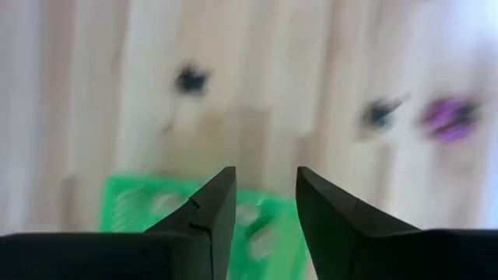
1. Compute the x-y correction (end-effector frame, no approach) needed to point the gripper at the bright green tray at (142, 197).
Left by 10.0 cm; down by 6.9 cm
2. Give the along-axis distance from the fingertip plane to the bright green tray.
About 9.0 cm
